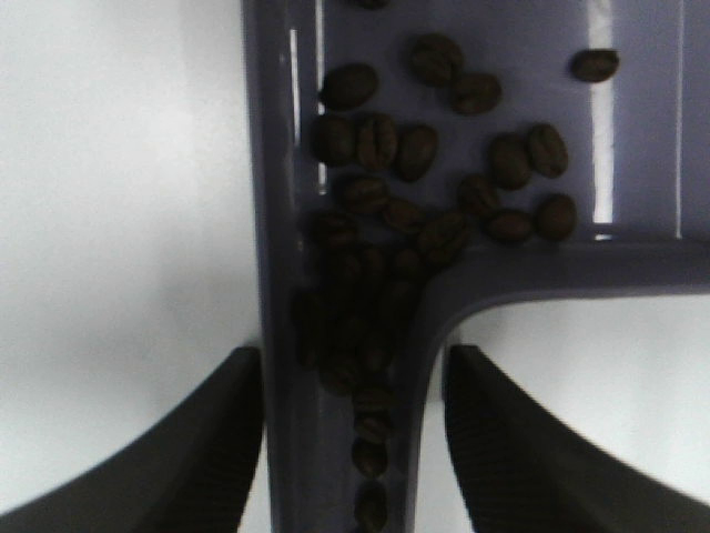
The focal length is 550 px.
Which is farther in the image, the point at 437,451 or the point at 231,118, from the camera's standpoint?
the point at 437,451

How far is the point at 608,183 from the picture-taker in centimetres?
11.3

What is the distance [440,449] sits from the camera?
0.447ft

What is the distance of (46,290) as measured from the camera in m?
0.116

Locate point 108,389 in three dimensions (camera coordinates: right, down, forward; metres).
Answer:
(-0.056, 0.033, 0.125)

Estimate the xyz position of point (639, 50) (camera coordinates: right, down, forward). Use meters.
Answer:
(0.054, -0.036, 0.104)

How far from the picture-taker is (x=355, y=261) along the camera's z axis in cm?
11.0

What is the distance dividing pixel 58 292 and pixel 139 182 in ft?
0.101

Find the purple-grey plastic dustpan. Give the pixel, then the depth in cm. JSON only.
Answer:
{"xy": [666, 133], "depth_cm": 11.1}

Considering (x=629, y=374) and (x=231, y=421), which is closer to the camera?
(x=231, y=421)

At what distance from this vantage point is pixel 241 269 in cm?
11.7

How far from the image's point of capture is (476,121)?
4.21 inches

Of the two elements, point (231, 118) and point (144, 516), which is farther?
point (231, 118)

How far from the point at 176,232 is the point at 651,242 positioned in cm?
10.0

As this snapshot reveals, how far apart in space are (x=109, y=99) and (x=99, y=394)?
66 mm

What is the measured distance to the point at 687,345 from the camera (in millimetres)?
130

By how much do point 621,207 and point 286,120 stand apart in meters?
0.071

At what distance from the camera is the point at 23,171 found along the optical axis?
0.350 feet
